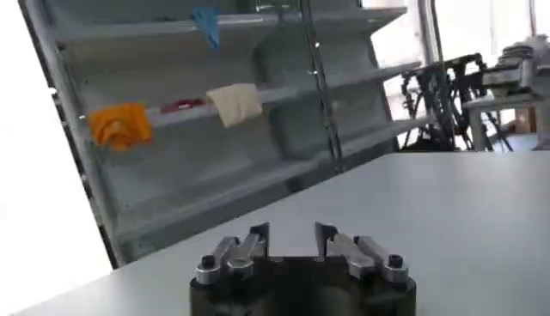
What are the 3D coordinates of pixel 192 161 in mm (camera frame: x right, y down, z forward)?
(-428, 1, 1463)

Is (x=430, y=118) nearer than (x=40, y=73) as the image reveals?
No

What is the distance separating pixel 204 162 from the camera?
1489 mm

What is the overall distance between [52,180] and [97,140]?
183 millimetres

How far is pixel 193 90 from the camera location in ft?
4.853

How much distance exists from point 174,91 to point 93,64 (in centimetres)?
35.9

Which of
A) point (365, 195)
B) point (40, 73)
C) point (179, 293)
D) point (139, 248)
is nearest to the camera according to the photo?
point (179, 293)

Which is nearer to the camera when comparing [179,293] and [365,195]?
[179,293]

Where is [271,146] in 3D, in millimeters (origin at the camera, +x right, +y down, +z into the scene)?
(-23, -90, 1672)

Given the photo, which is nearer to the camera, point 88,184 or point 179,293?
point 179,293

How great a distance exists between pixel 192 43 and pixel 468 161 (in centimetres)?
114.8

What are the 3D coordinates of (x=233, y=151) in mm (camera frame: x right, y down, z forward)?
(-234, -56, 1563)

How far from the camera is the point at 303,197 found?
0.641m

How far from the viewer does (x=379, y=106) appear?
82.49 inches

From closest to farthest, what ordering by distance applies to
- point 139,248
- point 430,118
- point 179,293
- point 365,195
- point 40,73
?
point 179,293
point 365,195
point 40,73
point 139,248
point 430,118

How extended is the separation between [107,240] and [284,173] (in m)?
0.735

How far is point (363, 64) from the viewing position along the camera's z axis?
205.2 cm

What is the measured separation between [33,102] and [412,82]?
225.3 centimetres

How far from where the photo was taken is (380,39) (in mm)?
2176

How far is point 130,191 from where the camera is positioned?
4.361ft

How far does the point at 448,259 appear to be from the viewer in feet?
0.990

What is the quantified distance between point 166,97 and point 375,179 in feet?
3.794

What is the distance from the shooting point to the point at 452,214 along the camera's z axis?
397 millimetres
